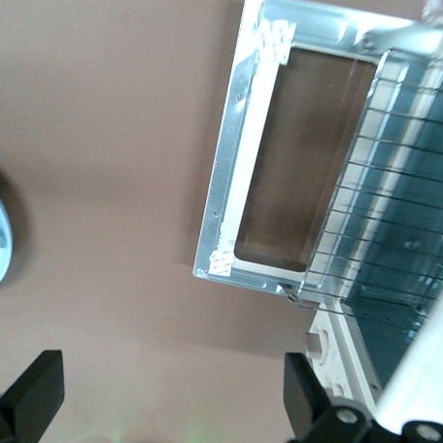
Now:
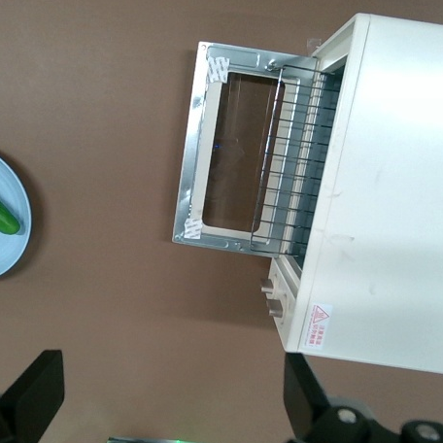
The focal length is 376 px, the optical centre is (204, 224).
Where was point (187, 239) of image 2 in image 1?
[213, 275]
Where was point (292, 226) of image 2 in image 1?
[358, 274]
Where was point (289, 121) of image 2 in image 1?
[377, 128]
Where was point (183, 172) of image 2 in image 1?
[211, 190]
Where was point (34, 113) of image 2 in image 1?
[1, 91]
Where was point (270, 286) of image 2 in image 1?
[317, 345]
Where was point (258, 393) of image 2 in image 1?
[284, 422]
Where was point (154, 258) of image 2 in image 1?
[170, 282]
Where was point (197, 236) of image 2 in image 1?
[226, 273]
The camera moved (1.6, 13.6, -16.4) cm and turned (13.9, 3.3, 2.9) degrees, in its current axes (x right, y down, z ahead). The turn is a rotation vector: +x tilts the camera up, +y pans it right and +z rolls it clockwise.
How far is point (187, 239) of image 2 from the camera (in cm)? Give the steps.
Match in image 1: (213, 275)
Lens distortion: small
With the camera's turn undone = (213, 275) rotated by (-13.9, -3.3, -2.9) degrees = (196, 373)
Shift in y = 373 - 239 = 134 px
Pixels from centre = 373 - 224 = 149 px
Depth = (focal length * move down - pixels from centre * move ahead) / shift = (376 * 13.6 - 149 * (-16.4)) / 134 = (5113.6 - (-2443.6)) / 134 = 7557.2 / 134 = 56.4 cm
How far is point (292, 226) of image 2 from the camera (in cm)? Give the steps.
Match in image 1: (358, 274)
Lens distortion: small
With the camera's turn undone = (358, 274) rotated by (-13.9, -3.3, -2.9) degrees = (347, 362)
Shift in y = 362 - 226 = 136 px
Pixels from centre = 362 - 224 = 138 px
Depth = (focal length * move down - pixels from centre * move ahead) / shift = (376 * 13.6 - 138 * (-16.4)) / 136 = (5113.6 - (-2263.2)) / 136 = 7376.8 / 136 = 54.2 cm
